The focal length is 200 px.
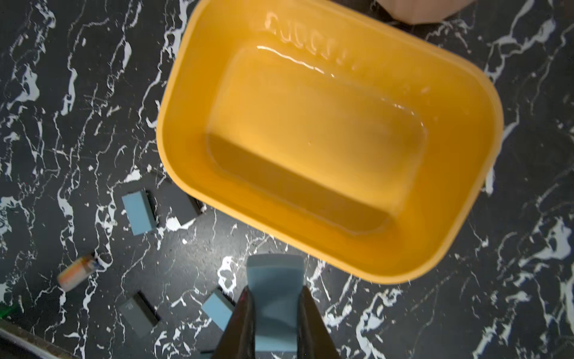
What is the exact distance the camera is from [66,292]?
25.6 centimetres

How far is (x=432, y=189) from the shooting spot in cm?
17.3

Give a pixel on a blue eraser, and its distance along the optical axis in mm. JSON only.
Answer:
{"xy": [274, 279], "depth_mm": 84}

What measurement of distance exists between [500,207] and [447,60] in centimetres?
16.3

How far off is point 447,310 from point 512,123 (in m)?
0.191

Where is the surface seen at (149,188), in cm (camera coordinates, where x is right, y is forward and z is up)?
(-15.2, 23.6, -0.7)

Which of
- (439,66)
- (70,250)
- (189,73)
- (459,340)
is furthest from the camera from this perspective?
(70,250)

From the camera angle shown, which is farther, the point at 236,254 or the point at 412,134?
the point at 236,254

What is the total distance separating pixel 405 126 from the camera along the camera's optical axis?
0.665 feet

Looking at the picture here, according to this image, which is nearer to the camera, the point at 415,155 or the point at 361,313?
the point at 415,155

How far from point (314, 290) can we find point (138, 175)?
0.781 ft

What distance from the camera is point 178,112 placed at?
0.585 ft

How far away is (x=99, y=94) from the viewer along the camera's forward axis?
0.232 meters

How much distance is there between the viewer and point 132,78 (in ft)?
0.747

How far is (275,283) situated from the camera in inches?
3.32

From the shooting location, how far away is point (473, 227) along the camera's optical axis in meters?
0.209

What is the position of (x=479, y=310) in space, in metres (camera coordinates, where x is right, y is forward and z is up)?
(0.214, 0.215, -0.129)

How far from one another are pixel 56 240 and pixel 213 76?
27.4 cm
